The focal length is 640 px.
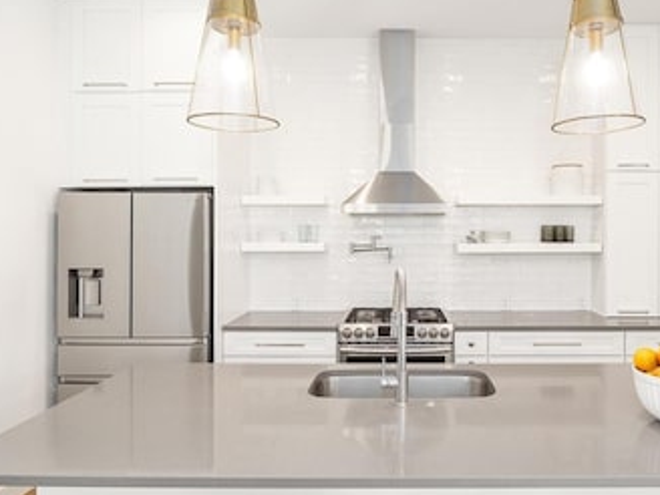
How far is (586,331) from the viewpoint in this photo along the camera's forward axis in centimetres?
393

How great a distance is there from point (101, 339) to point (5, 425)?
2.08 feet

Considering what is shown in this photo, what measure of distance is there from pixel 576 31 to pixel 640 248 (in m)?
2.79

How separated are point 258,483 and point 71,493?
23.0 inches

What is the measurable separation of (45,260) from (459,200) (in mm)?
2641

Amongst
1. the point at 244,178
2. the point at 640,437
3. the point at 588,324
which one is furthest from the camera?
the point at 244,178

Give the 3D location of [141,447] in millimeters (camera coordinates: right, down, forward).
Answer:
(-481, 521, 1774)

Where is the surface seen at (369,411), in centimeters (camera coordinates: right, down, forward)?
(13, 51, 204)

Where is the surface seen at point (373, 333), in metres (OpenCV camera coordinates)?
(0.28, 0.52, 3.92)

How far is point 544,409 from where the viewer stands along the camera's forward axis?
1999 mm

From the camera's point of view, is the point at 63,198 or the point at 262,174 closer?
the point at 63,198

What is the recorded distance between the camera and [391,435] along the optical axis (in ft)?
5.89

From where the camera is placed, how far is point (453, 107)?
466 centimetres

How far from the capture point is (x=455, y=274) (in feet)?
15.2

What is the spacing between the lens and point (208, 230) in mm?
3952

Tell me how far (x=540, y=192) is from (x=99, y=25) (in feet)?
10.3

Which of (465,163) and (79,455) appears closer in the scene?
(79,455)

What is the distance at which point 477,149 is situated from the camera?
4.65 meters

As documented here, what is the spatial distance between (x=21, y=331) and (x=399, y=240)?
2.43 metres

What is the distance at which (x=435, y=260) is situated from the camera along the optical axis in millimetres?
4657

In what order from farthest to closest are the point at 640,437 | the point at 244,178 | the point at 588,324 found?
the point at 244,178 > the point at 588,324 > the point at 640,437

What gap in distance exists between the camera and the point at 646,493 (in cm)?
162
